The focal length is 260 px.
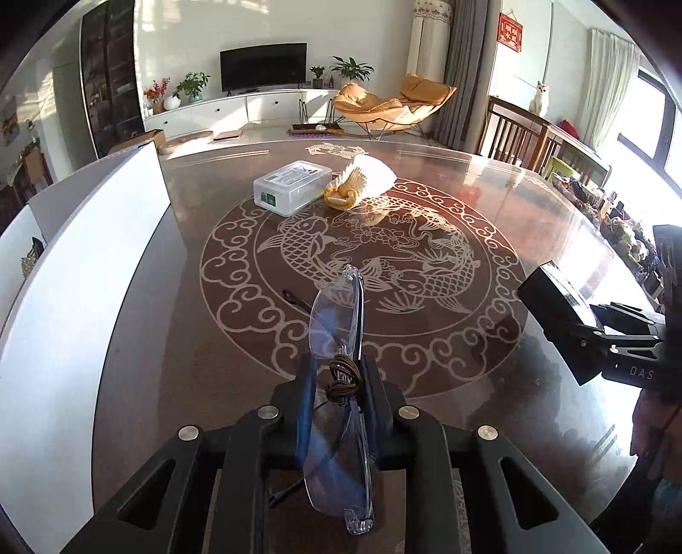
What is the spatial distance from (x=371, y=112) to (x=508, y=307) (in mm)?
1640

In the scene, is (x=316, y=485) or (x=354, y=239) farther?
(x=354, y=239)

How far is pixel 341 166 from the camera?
1.274 ft

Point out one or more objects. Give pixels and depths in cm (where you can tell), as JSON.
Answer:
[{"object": "clear plastic case", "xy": [292, 186]}, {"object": "glass-topped table", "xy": [532, 222]}, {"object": "black box", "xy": [554, 315], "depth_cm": 14.9}, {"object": "white container wall", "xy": [85, 264]}]

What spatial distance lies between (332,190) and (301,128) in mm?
2160

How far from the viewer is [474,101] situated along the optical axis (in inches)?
63.67

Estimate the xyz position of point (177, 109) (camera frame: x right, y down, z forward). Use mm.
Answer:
(-1566, -1863, 1770)

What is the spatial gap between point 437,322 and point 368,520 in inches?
6.23

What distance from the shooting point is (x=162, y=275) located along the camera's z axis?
0.219 meters

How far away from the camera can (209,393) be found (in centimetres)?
15.5

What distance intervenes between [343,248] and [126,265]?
226mm

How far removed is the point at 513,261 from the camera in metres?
0.266

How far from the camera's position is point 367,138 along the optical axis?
182.4 cm

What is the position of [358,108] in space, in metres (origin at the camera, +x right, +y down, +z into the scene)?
(0.161, -1.251, 1.425)

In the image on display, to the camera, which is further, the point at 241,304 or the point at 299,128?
the point at 299,128

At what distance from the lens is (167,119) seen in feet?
5.968

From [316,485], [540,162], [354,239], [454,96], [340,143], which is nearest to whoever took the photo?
[316,485]

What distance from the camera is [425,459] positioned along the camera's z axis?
0.054m
